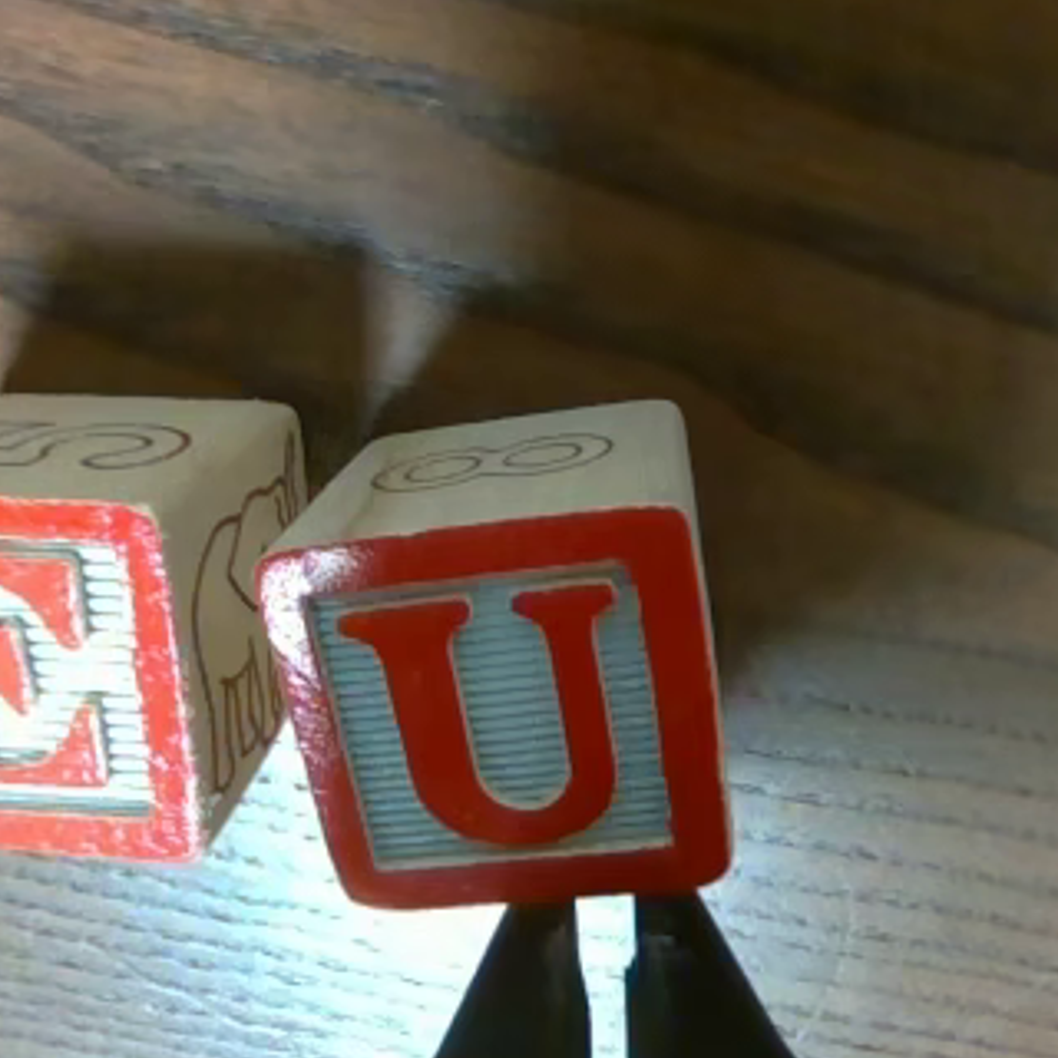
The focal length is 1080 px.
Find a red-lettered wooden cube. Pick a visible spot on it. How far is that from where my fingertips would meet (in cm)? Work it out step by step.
Where the fingertips would meet: at (572, 940), depth ≈ 9.5 cm
Red-lettered wooden cube: at (487, 616), depth ≈ 7.1 cm
Forward = object depth − fingertip depth = 7.1 − 9.5 = -2.4 cm
Right of the fingertips ≈ -0.6 cm
Down from the fingertips ≈ -3.0 cm
Straight-line distance = √(forward² + right² + down²) = √((-2.4)² + (-0.6)² + (-3.0)²) = 3.9 cm
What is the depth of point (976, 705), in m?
0.105
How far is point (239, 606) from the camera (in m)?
0.086
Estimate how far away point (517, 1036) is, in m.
0.064
